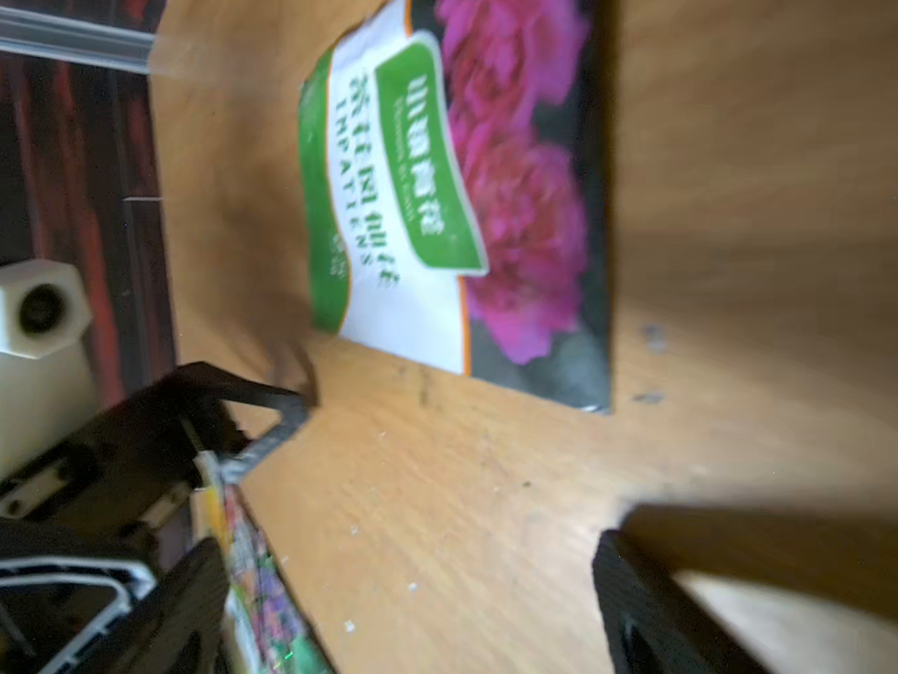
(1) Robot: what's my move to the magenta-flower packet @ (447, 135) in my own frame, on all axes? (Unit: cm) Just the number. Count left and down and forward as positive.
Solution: [-1.1, -7.3, +5.8]
